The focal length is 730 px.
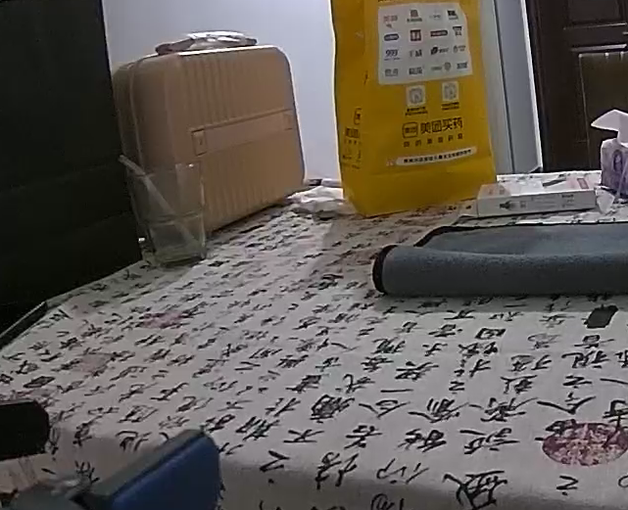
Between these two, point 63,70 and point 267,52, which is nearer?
point 63,70

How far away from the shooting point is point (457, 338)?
458 millimetres

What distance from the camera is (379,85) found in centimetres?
84.2

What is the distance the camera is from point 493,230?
0.679 metres

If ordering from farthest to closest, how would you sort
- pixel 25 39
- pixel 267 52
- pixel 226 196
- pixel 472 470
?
pixel 267 52 > pixel 226 196 > pixel 25 39 > pixel 472 470

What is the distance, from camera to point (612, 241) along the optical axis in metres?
0.574

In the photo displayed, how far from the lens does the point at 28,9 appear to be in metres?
0.717

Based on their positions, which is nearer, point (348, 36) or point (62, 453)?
point (62, 453)

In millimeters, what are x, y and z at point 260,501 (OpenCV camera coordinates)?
(-29, 120, 343)

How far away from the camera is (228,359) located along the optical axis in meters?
0.493

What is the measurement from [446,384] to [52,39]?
59.1 centimetres

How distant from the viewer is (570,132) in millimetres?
4937

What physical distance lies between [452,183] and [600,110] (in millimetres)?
750

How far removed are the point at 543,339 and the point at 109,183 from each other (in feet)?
1.808

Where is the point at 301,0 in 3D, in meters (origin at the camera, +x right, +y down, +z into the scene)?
(-0.091, -1.191, 3.291)

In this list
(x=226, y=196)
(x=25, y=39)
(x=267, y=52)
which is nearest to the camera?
(x=25, y=39)

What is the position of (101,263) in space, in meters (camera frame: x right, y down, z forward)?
(-0.244, 0.009, 0.808)

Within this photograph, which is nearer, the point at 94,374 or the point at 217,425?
the point at 217,425

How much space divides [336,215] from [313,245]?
0.152m

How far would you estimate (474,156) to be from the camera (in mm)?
889

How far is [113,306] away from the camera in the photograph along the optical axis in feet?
2.217

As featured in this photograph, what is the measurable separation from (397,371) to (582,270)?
0.164 m

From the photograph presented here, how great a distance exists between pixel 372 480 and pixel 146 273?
1.726 ft
